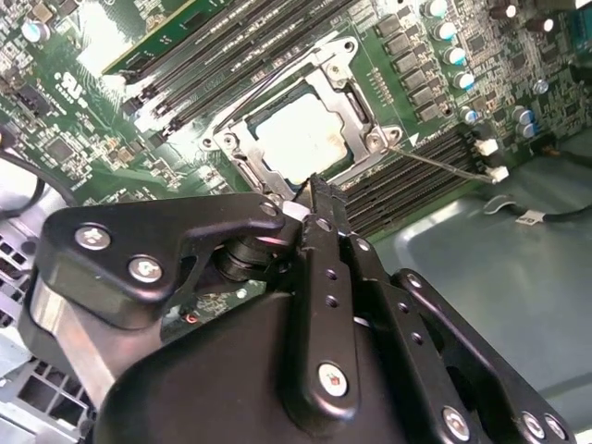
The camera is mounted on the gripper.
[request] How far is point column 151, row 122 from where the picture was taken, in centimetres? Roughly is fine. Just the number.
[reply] 19
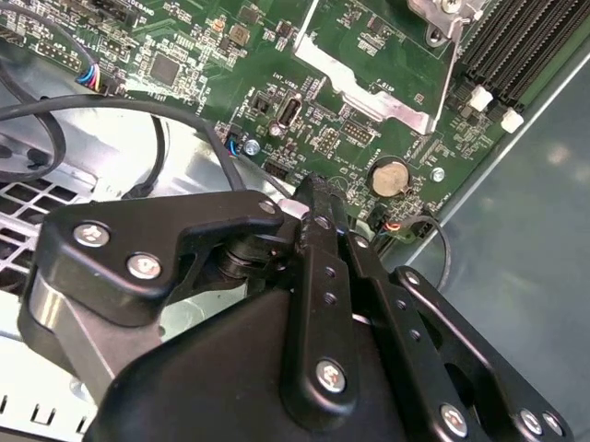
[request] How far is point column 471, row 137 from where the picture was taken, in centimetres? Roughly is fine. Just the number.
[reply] 19
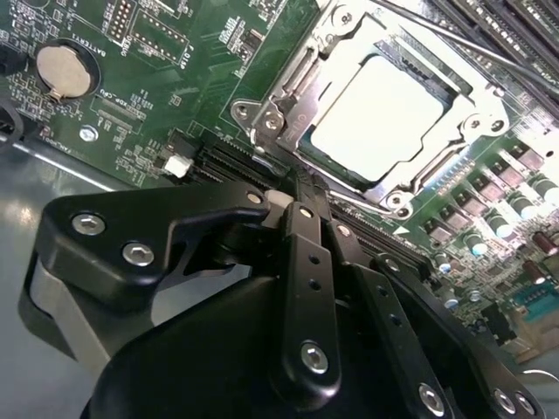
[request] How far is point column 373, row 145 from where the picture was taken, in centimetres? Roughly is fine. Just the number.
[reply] 15
